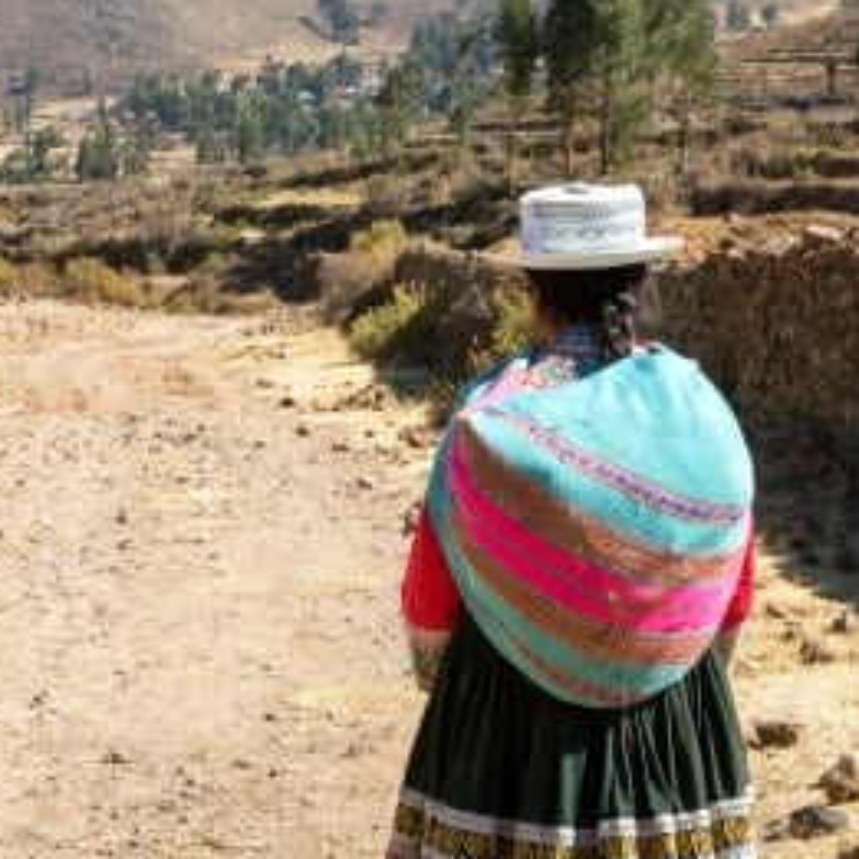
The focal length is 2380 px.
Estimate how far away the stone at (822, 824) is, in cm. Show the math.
Edge pixels: (785, 828), (851, 818)
True span: about 20.1 cm
Span in pixels = sqrt((851 - 785)^2 + (828 - 818)^2) = 67 px
Distance from the camera = focal length * true span / span in pixels = 2380 * 20.1 / 67 = 714.0 cm
